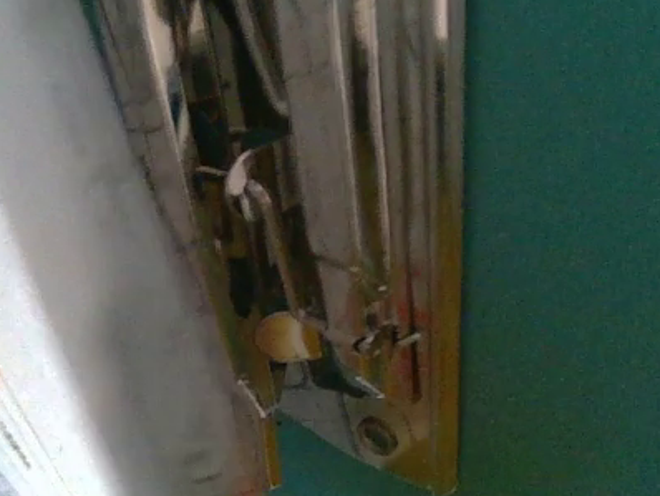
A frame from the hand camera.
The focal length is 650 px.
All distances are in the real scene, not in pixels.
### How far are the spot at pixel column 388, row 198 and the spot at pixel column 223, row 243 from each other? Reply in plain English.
~2.0 cm

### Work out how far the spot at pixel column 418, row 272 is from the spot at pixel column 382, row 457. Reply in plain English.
roughly 3.3 cm

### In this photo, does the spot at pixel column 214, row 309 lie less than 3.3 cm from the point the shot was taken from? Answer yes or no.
No

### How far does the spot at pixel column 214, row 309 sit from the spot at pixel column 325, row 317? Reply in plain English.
roughly 1.3 cm

